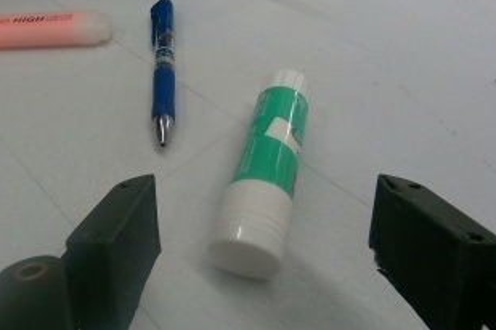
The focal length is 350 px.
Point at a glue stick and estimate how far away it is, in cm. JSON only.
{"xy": [254, 215], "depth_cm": 11.5}
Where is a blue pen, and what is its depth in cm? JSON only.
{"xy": [162, 8], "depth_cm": 23.4}
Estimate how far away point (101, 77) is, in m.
0.203
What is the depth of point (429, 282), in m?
0.075
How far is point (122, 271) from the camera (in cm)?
7.1
